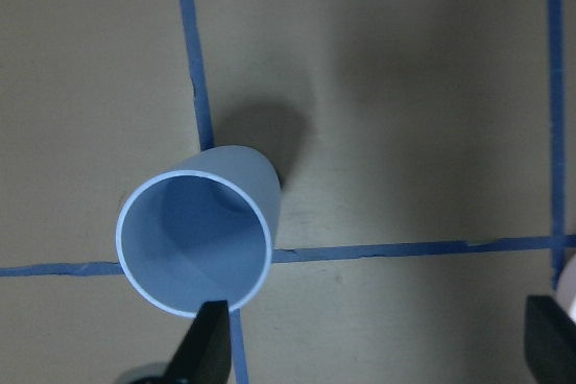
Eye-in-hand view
Query: How far must I push the gripper forward so the fingertips line up with the cup located at x=195, y=230? Round it.
Result: About 15 cm.
Query: What's the lateral misalignment of the cup located at x=195, y=230 relative to the jaws? Round it.
Result: Left: 10 cm.
